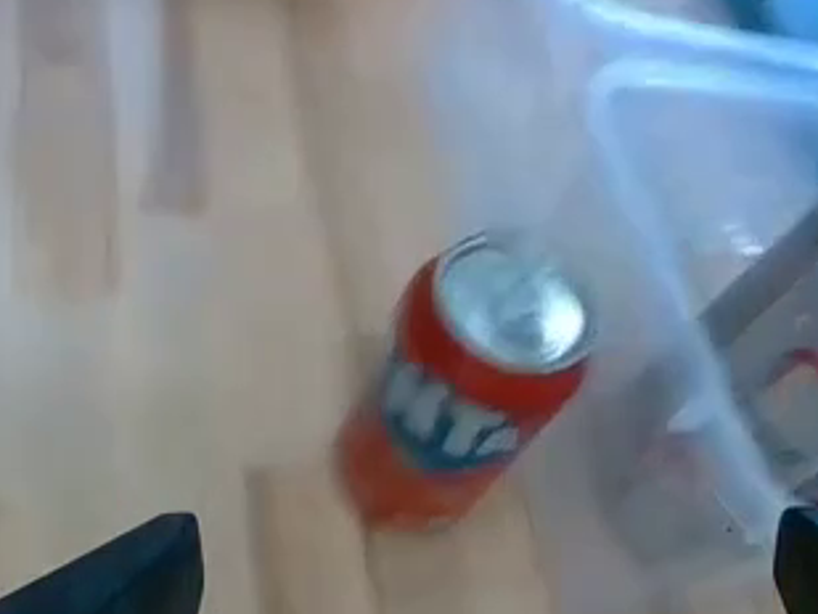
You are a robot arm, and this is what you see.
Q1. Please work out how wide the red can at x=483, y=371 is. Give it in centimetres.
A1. approx. 5.3 centimetres

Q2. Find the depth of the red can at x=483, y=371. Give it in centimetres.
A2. approx. 25.7 centimetres

